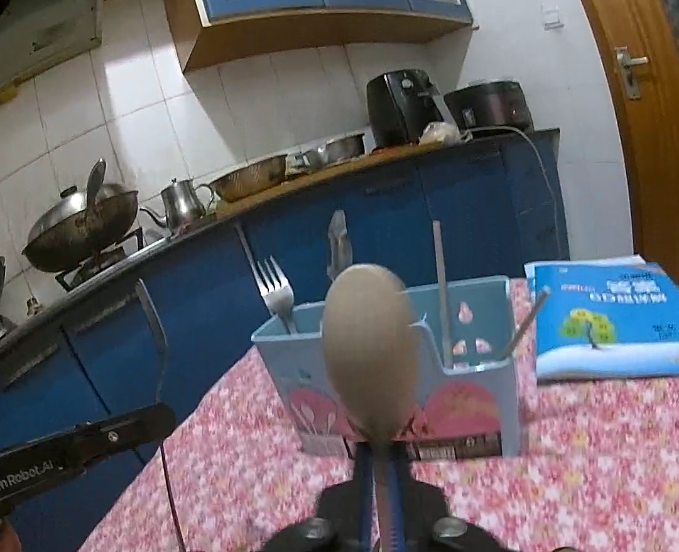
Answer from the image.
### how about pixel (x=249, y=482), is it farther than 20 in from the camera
No.

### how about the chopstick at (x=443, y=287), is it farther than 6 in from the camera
Yes.

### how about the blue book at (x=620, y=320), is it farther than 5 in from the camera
Yes.

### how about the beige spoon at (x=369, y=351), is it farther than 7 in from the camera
No.

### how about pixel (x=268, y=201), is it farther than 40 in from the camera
No.

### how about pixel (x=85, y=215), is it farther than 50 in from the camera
No.

